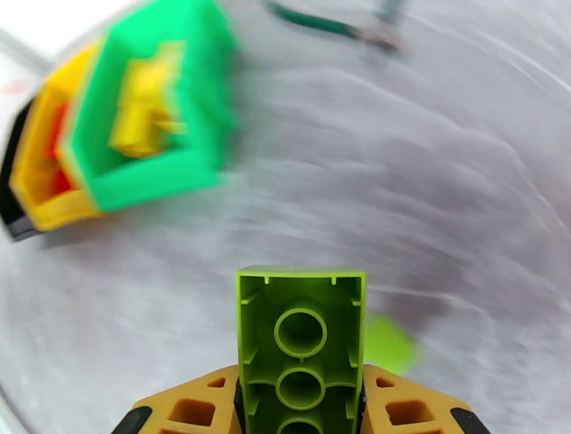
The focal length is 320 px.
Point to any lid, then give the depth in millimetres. The camera can't see the lid from here.
Give a pixel on a lime green brick, and its distance along the optical axis in millimetres. x=301, y=346, 74 mm
